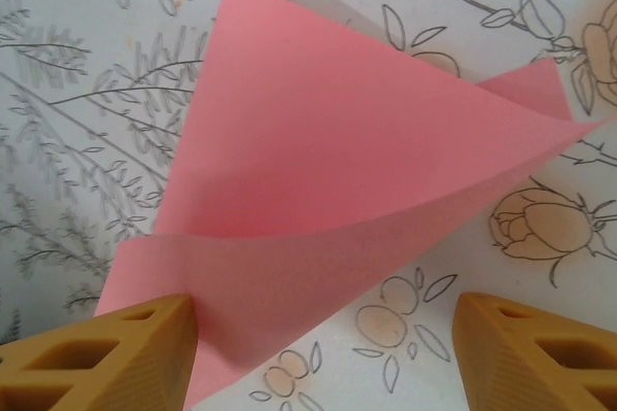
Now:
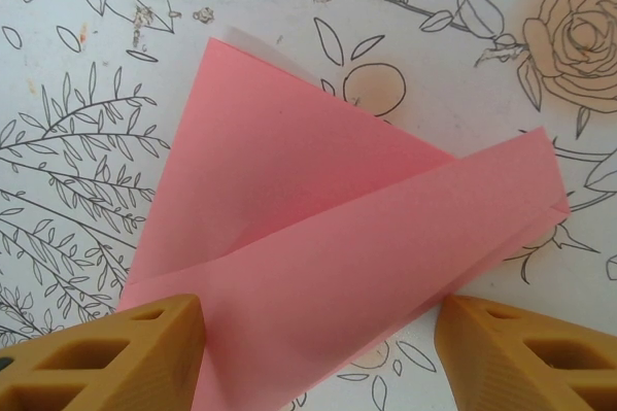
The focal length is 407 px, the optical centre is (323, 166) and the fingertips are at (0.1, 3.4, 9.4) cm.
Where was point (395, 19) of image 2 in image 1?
[458, 12]
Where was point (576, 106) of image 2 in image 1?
out of view
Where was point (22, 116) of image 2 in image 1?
[116, 67]
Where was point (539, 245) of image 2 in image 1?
[571, 250]
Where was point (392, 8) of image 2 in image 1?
[457, 2]
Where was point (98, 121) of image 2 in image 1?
[179, 78]
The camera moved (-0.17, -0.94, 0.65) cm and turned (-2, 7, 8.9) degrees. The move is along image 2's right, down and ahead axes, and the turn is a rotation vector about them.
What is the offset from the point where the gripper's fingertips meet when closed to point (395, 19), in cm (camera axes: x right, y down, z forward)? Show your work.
Match in image 1: (458, 12)
Lens distortion: small
Corrected for the turn = (458, 12) rotated by (2, -7, -8.9) degrees = (381, -15)
Disparity in y = -15 − 19 = -34 px
Pixels from centre = -15 − 166 = -181 px
Depth = (focal length × move down − pixels from centre × move ahead) / disparity = (407 × (-0.94) − (-181) × 0.65) / (-34) = (-382.58 − (-117.65)) / (-34) = -264.93 / (-34) = 7.8 cm
Right of the camera = (x − centre x) × depth / focal length = (395 − 323) × 7.8 / 407 = 1.4 cm
Down from the camera = (y − centre y) × depth / focal length = (19 − 166) × 7.8 / 407 = -2.8 cm
Offset = (right, down, depth) − fingertips = (1.4, -2.8, 7.8) − (0.1, 3.4, 9.4) = (1.3, -6.2, -1.6) cm
If I closed now, would that point be between the fingertips? no
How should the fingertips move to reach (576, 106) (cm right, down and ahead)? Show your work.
Match in image 1: out of view, so can't triangulate
Depth by eye ≈ 7.6 cm
Right of the camera = (x − centre x) × depth / focal length = (576 − 323) × 7.6 / 407 = 4.7 cm
Down from the camera = (y − centre y) × depth / focal length = (106 − 166) × 7.6 / 407 = -1.1 cm
Offset = (right, down, depth) − fingertips = (4.7, -1.1, 7.6) − (0.1, 3.4, 9.4) = (4.6, -4.5, -1.8) cm
If I closed now, would that point be between the fingertips? no
